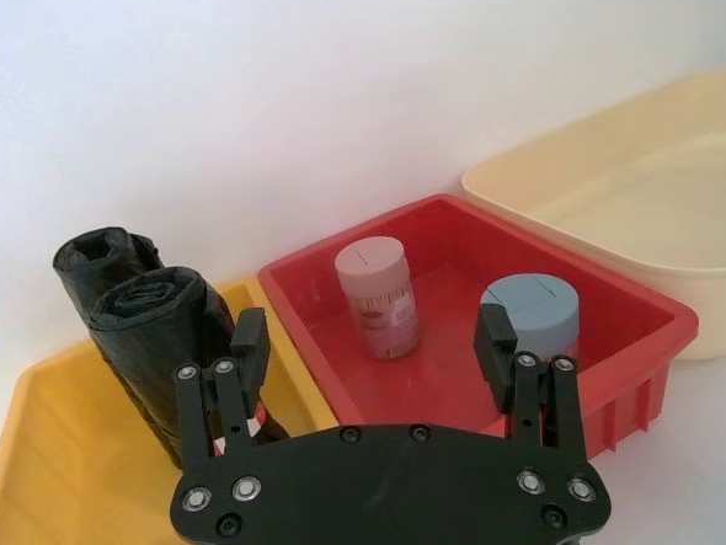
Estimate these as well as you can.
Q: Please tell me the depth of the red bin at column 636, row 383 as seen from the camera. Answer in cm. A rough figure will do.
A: Approximately 23 centimeters.
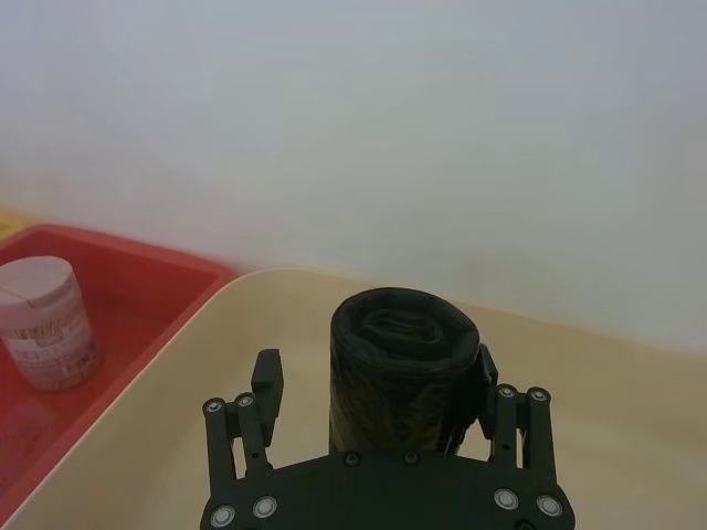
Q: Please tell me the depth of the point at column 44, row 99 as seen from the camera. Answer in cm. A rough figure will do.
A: Approximately 30 centimeters.
